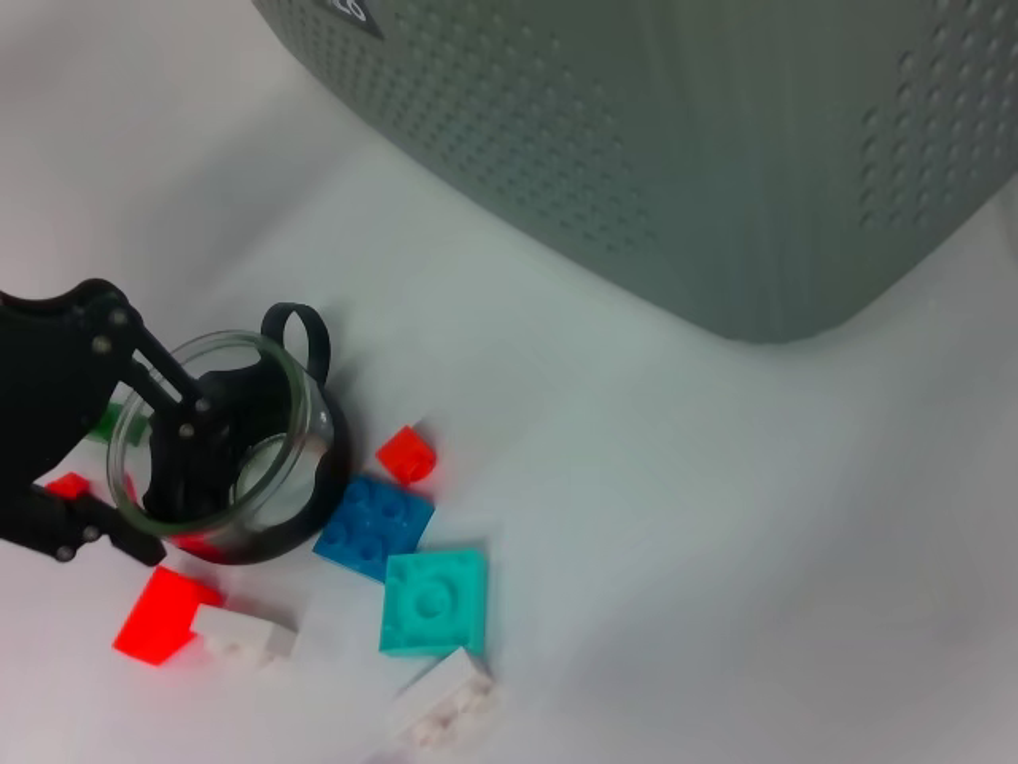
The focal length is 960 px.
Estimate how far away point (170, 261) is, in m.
0.437
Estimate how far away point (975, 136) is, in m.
0.269
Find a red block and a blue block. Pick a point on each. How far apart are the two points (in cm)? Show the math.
Red block: pixel (156, 627), depth ~ 33.5 cm
Blue block: pixel (379, 521), depth ~ 33.0 cm
Difference in the image plane ~ 8.6 cm
Depth difference = 33.5 - 33.0 = 0.5 cm
Straight-line distance = sqrt(difference in the image plane**2 + depth difference**2) = sqrt(8.6**2 + 0.5**2) = 8.6 cm
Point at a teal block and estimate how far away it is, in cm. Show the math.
Location: (436, 589)
Edge pixels: (384, 604), (485, 604)
Span in pixels = 485 - 384 = 101 px
Real span ~ 3.4 cm
Distance = focal length * real span / span in pixels = 960 * 3.4 / 101 = 32.3 cm
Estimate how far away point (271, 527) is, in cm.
32.1
